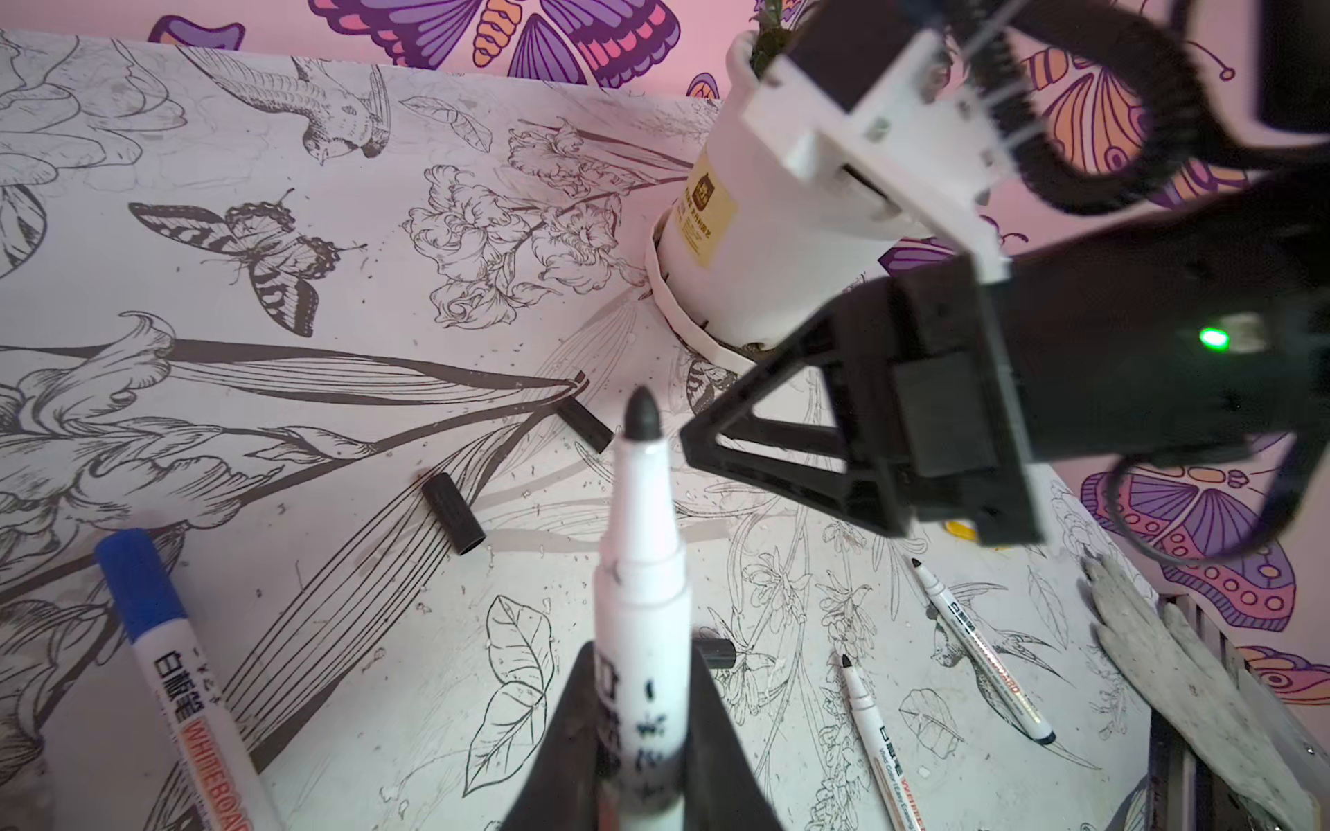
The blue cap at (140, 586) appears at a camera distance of 6 in.
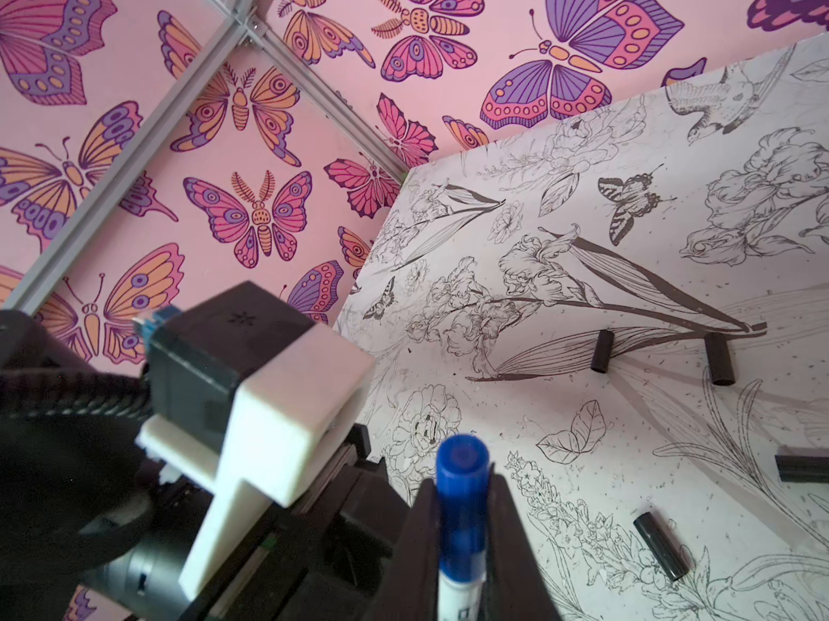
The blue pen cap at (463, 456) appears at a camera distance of 3 in.
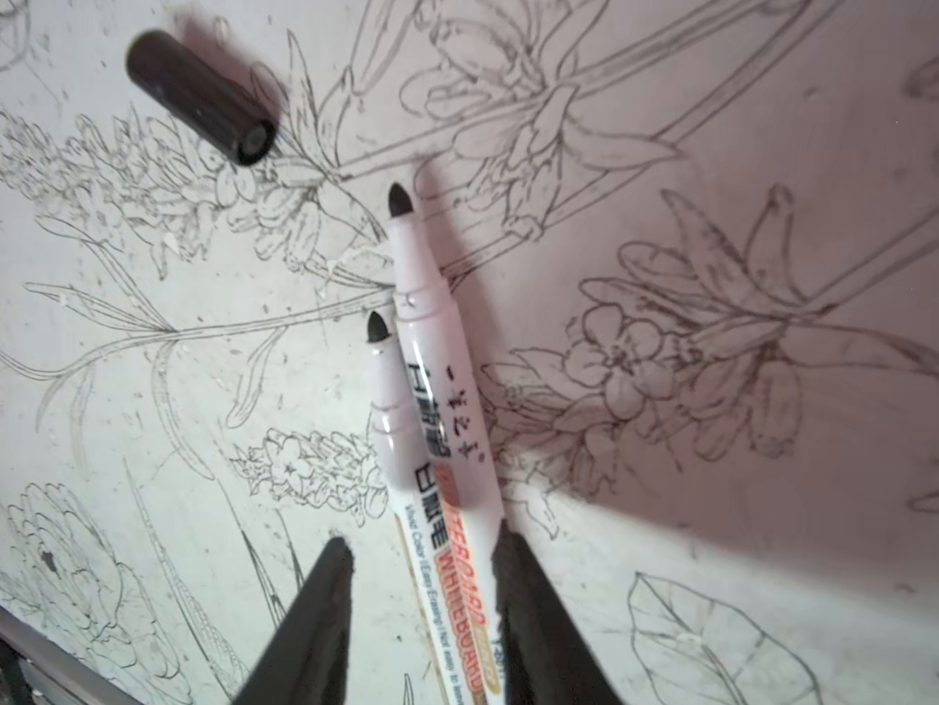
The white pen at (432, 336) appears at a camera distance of 4 in.
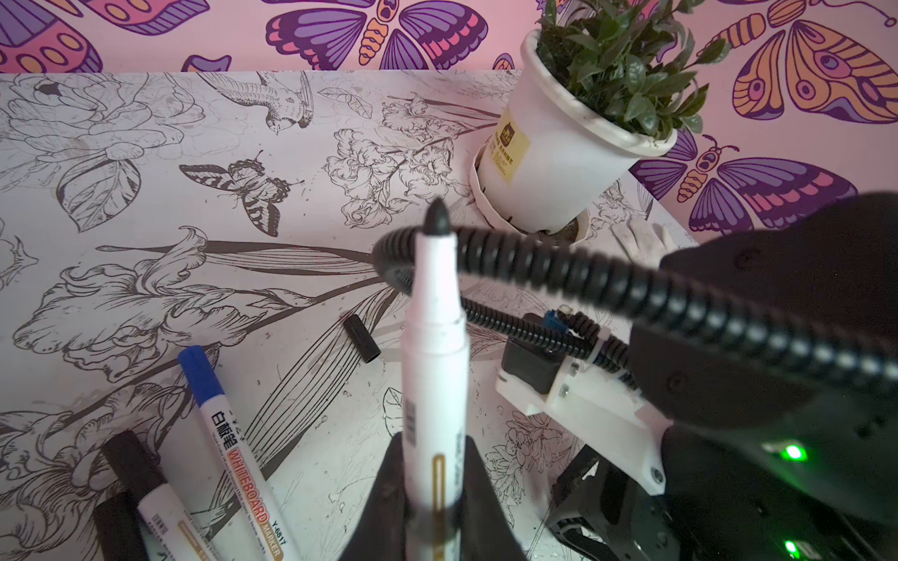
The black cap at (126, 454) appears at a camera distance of 6 in.
